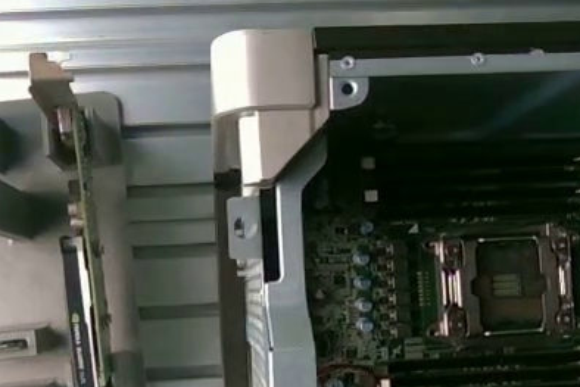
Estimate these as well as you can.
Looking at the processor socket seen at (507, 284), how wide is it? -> 3 in or so.
